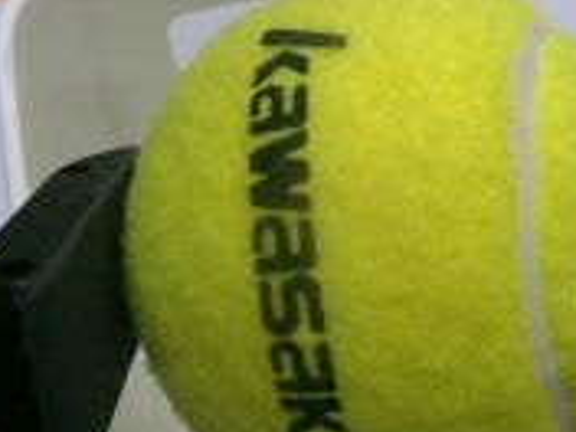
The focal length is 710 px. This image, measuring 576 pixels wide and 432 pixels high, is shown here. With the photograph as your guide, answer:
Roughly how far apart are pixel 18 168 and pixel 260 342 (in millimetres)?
70

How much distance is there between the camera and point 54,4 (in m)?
0.150

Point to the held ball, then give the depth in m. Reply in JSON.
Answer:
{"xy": [404, 240], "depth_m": 0.070}

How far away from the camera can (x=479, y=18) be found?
0.079 meters

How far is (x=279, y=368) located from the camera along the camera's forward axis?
0.076m

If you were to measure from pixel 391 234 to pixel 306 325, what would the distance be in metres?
0.013

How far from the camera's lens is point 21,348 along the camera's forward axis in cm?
7.6

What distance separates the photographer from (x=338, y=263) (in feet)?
0.235

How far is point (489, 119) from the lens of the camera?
71 millimetres

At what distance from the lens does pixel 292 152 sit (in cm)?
7.4

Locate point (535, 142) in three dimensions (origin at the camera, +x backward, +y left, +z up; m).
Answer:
(-0.070, -0.025, 0.007)

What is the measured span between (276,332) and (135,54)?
11.4 centimetres

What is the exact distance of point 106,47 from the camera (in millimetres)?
166

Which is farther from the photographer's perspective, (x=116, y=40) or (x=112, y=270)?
(x=116, y=40)

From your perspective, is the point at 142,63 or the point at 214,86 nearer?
the point at 214,86

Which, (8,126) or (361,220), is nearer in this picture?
(361,220)

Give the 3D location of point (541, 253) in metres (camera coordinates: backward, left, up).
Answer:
(-0.069, -0.025, -0.004)
